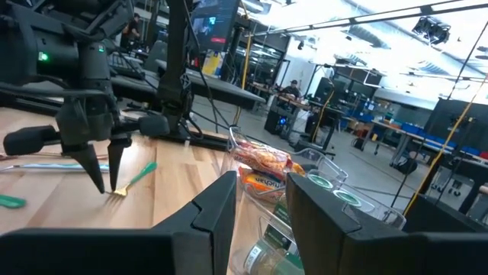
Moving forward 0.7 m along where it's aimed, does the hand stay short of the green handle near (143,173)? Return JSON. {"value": false}
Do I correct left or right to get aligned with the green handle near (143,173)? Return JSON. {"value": "left"}
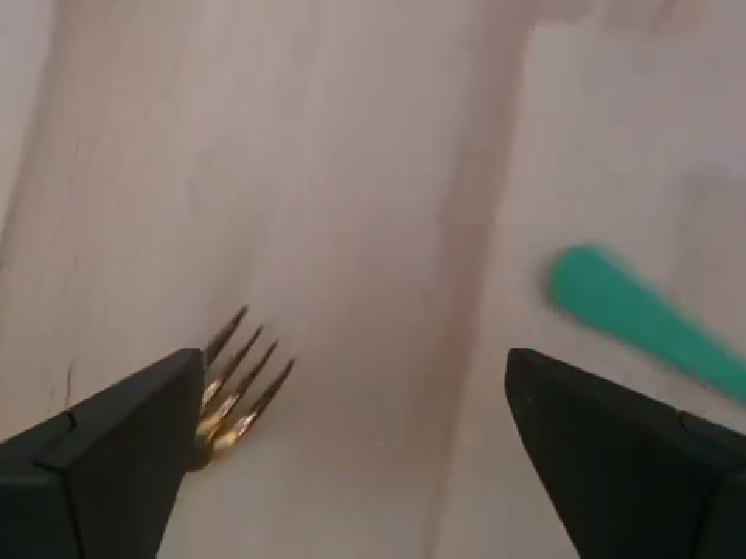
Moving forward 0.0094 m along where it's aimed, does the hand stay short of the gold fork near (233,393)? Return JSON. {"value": true}
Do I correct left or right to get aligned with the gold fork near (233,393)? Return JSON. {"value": "left"}
